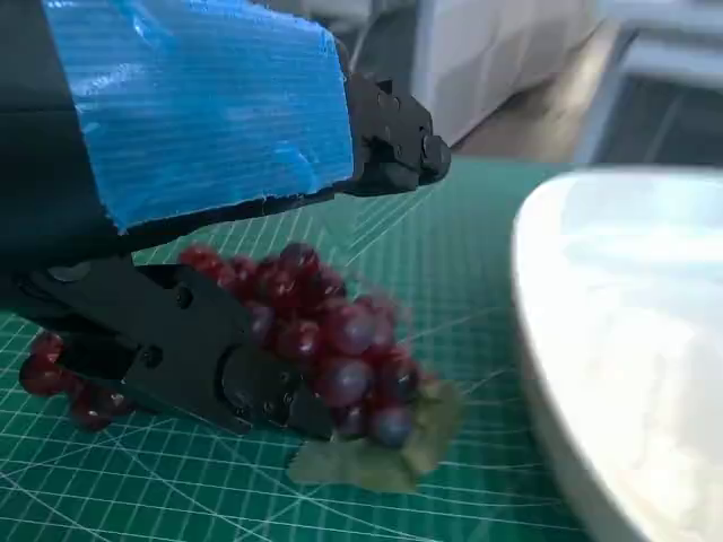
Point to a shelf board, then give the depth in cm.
not in this picture
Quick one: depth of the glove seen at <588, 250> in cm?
no glove in this image
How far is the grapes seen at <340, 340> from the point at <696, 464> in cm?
14.4
